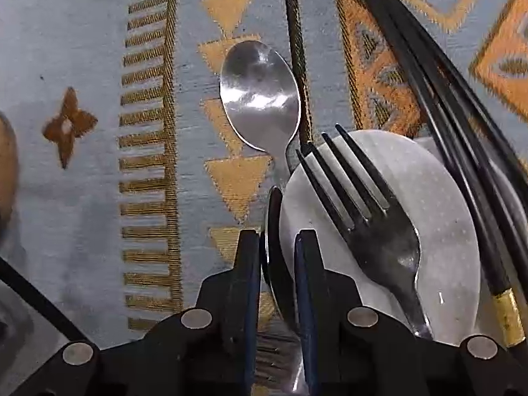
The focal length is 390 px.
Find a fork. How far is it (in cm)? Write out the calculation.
Position in the image: (384, 243)
Opposite edges: (350, 252), (408, 216)
Apparent size = √((408 − 350)² + (252 − 216)²) = 68 px
Physical size ≈ 2.3 cm
Distance = focal length × physical size / apparent size = 390 × 2.3 / 68 = 13.2 cm
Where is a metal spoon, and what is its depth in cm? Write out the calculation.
Position in the image: (259, 90)
Opposite edges: (230, 123), (300, 101)
Apparent size = √((300 − 230)² + (123 − 101)²) = 73 px
Physical size ≈ 3.0 cm
Distance = focal length × physical size / apparent size = 390 × 3.0 / 73 = 16.0 cm
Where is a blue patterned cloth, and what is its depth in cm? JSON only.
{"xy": [134, 226], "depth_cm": 16.4}
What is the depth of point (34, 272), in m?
0.178
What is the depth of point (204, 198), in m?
0.157
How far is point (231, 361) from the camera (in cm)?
6.9
